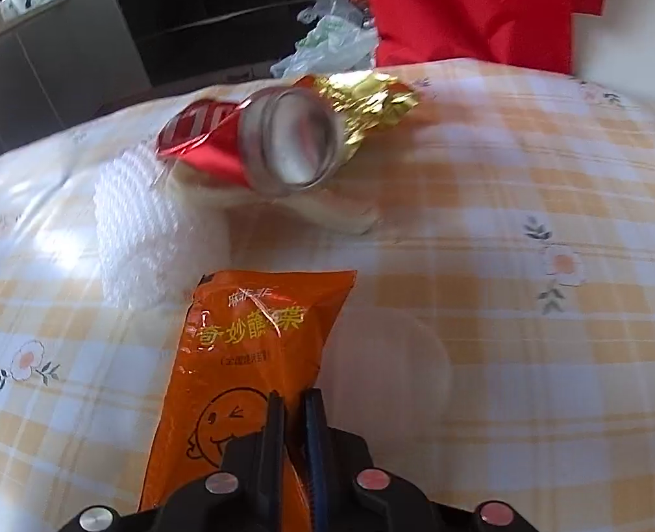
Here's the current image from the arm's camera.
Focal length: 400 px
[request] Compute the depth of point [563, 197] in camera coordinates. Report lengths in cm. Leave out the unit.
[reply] 22.5
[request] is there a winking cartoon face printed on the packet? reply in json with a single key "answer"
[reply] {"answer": "yes"}
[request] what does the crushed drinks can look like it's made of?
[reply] thin metal, probably aluminium
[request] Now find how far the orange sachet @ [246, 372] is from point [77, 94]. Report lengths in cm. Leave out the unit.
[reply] 210.9
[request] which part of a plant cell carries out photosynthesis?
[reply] the chloroplast
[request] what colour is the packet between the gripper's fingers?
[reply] orange
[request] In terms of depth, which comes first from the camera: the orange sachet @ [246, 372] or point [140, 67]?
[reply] orange sachet @ [246, 372]
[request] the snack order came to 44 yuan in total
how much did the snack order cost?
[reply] the snack order cost 44 yuan.
